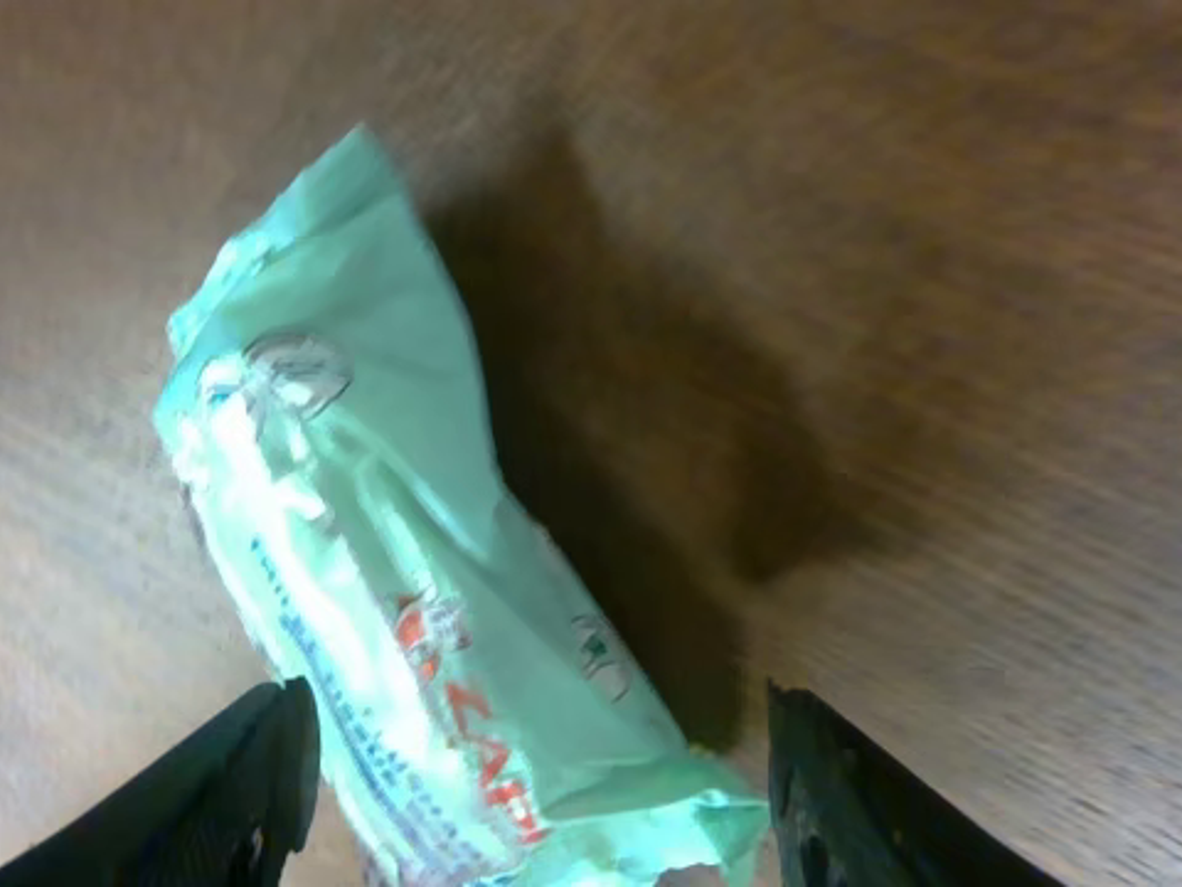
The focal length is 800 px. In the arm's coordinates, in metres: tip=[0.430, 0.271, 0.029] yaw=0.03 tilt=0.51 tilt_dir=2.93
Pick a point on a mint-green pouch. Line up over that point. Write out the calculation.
Mint-green pouch: at (518, 777)
Spot straight below the gripper: (557, 694)
Gap right in the image ≈ -0.002 m
Gap up in the image ≈ -0.009 m
Image right, in the arm's axes = (cos(yaw), sin(yaw)) = (cos(0.03), sin(0.03)) = (1.000, 0.030)
Image up, in the arm's axes = (-sin(yaw), cos(yaw)) = (-0.030, 1.000)
Move = gap right × image right + gap up × image up = -0.002 × (1.000, 0.030) + (-0.009) × (-0.030, 1.000) = (-0.002, -0.009) m
Target = tip + move = (0.430, 0.271) + (-0.002, -0.009) = (0.428, 0.262) m
Distance to move = √((-0.002)² + (-0.009)²) = 0.009 m
Lined up before the move (within 0.02 m)? 0.009 < 0.02, so yes
